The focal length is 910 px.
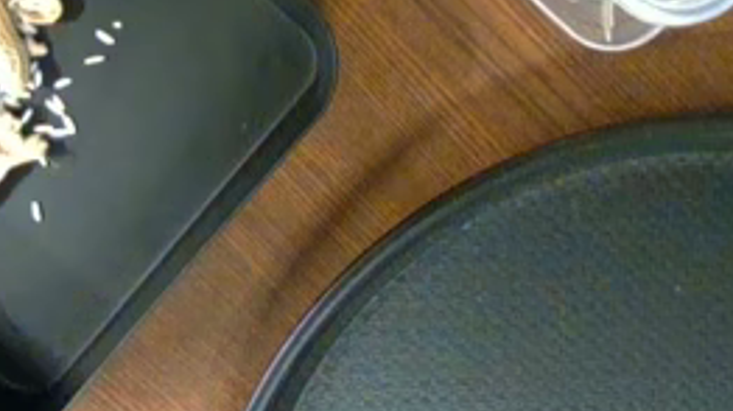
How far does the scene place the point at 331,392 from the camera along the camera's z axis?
1.098 feet

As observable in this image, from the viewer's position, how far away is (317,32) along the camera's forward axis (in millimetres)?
306

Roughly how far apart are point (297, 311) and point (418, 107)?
8.5cm

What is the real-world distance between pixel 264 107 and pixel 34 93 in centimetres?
7.8

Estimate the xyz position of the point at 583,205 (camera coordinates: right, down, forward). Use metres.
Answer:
(0.077, 0.000, 0.318)

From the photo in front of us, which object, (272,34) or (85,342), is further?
(85,342)

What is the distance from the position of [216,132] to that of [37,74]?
0.209 ft

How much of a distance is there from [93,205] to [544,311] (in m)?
0.16

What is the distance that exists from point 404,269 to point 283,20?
0.316 feet

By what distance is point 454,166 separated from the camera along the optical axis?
320 millimetres

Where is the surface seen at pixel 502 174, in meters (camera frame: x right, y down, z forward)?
(0.046, -0.011, 0.305)

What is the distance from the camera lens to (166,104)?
0.32 m

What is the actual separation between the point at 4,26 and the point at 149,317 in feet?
0.36

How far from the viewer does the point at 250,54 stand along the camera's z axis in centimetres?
31.3

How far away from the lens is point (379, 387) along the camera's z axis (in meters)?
0.33

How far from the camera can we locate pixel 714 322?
0.32 metres

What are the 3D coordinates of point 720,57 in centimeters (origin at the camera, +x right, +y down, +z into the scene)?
(12.5, -5.2, 31.1)

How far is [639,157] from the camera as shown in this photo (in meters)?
0.31

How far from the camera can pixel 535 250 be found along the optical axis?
1.055 ft
